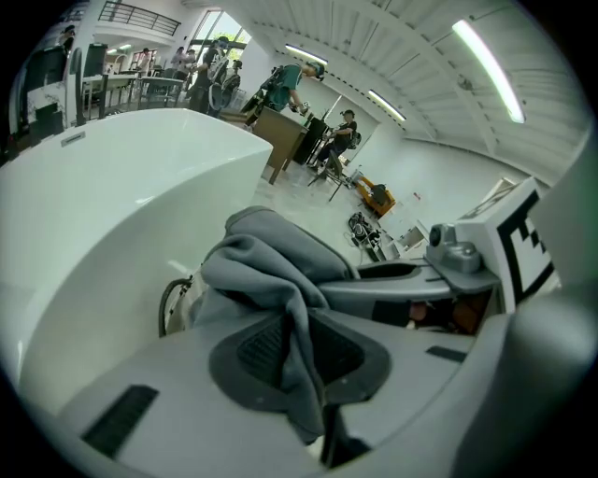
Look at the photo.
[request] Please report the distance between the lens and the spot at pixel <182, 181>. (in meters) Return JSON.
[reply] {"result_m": 0.218}
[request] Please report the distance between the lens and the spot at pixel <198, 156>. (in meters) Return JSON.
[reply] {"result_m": 0.704}
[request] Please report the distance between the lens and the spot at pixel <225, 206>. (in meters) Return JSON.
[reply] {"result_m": 0.519}
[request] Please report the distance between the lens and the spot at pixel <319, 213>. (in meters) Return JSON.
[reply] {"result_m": 1.728}
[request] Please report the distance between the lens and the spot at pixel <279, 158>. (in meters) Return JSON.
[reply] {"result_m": 1.407}
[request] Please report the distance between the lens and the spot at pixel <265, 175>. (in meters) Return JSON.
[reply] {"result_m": 1.695}
